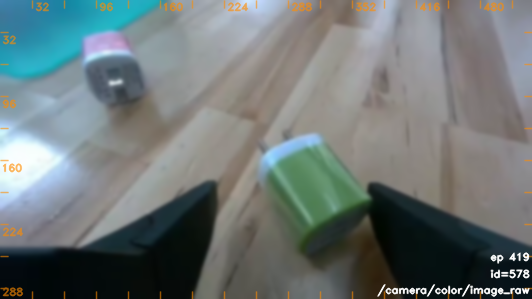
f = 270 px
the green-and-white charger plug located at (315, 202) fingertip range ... 0.02 meters
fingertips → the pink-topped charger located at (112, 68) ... 0.12 meters
